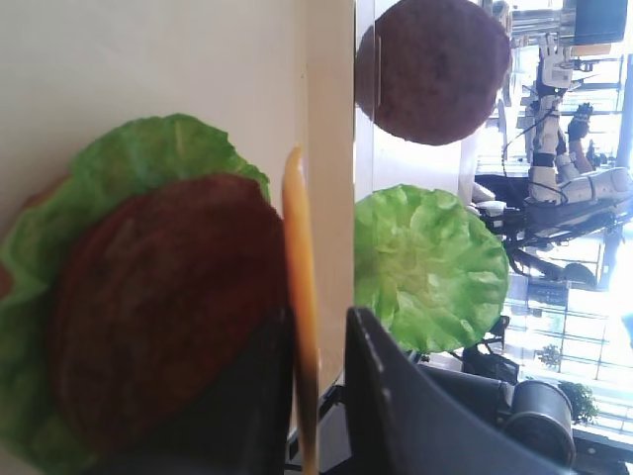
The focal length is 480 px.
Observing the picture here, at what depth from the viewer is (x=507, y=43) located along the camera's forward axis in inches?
10.75

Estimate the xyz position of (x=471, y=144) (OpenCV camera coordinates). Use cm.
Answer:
(35.3, -16.4, 111.7)

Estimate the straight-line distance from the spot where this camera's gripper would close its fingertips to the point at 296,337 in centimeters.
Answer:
1.3

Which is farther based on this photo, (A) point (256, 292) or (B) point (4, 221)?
(A) point (256, 292)

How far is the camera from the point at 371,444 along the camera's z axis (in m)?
0.077

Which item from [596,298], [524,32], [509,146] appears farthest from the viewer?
[596,298]

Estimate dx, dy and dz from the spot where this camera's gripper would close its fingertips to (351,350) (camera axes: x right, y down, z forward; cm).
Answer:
(0.6, 0.0, -2.0)

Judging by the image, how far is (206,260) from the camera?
0.442 ft

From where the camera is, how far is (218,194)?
139 mm

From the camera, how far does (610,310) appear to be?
3.807 metres

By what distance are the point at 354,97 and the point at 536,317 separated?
4.333 metres

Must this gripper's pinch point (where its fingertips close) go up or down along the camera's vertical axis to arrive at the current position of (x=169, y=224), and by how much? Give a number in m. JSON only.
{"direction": "up", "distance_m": 0.026}

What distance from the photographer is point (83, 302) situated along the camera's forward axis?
112 millimetres

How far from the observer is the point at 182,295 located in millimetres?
127

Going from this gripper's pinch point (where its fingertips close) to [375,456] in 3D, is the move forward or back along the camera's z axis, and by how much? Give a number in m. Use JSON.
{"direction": "back", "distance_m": 0.049}

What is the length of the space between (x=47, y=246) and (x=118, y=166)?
0.094ft

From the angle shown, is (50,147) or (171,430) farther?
(50,147)

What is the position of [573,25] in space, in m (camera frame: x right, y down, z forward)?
(0.590, -0.441, 1.128)

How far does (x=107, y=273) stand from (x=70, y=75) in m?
0.065

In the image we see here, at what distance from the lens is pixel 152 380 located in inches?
4.69

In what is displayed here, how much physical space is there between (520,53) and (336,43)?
4.237ft

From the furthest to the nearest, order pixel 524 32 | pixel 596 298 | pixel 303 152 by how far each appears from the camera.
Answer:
pixel 596 298 > pixel 524 32 > pixel 303 152

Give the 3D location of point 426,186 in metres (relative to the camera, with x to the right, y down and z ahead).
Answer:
(0.124, -0.034, 0.549)

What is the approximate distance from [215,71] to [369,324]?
0.444ft

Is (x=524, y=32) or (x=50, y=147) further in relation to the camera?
(x=524, y=32)

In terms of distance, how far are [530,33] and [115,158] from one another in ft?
4.442

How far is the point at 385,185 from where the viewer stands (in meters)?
0.416
